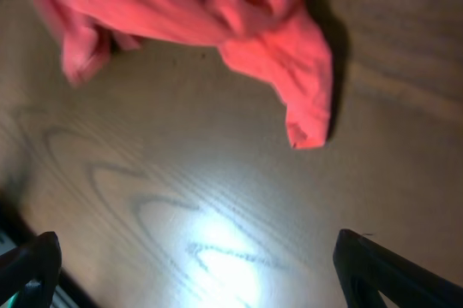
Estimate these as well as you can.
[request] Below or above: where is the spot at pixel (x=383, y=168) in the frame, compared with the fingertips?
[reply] above
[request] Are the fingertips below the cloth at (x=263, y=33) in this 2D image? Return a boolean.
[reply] true
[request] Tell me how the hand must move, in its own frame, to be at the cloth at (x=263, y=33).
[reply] 0.061 meters to the right / 0.065 meters up / 0.206 meters forward
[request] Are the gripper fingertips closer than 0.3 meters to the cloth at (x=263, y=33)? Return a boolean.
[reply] true
